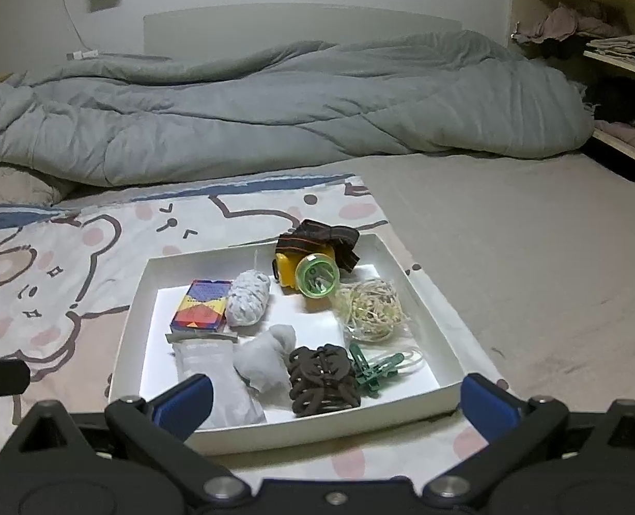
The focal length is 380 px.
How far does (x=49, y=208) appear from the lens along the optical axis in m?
0.692

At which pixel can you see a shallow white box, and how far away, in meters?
[440, 337], 0.359 meters

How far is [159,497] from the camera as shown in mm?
48

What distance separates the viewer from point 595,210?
0.712 m

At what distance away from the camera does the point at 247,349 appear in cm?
35.3

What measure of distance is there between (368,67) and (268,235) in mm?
713

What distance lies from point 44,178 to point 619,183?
1.496m

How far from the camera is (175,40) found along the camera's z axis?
1.106 meters

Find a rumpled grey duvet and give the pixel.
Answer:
(254, 115)

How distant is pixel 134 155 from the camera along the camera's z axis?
2.556ft

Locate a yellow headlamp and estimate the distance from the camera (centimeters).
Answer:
(309, 272), 44.0 centimeters

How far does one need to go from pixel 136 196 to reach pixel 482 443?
777mm

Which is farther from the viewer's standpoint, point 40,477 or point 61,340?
point 61,340

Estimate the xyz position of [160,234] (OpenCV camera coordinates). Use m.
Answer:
(-0.258, -0.041, 0.598)

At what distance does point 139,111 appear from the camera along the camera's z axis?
0.857m

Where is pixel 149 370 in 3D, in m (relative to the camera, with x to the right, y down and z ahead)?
(-0.183, 0.119, 0.376)

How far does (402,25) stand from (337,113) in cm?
66.8

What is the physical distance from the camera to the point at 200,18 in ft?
3.553

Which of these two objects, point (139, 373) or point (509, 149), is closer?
point (139, 373)

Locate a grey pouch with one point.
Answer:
(218,378)

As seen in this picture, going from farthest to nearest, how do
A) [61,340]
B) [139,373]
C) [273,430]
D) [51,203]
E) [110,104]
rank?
[110,104]
[51,203]
[61,340]
[139,373]
[273,430]

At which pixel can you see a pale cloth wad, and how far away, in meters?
(267, 357), 0.343 meters

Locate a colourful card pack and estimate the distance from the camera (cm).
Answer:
[203, 312], 42.9 cm
